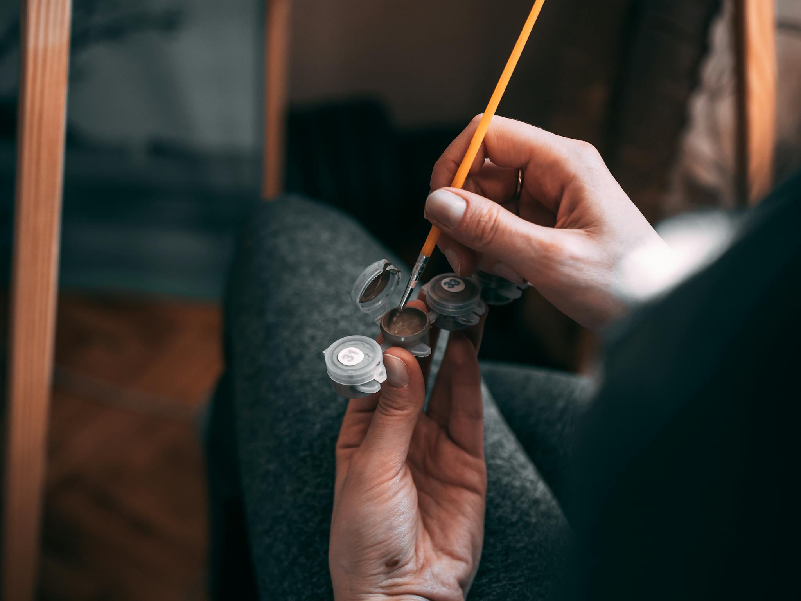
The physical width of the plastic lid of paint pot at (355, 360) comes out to 2.7 cm.
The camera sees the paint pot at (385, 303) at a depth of 40.3 cm.
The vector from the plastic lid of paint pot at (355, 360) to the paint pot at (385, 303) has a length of 4.8 cm.
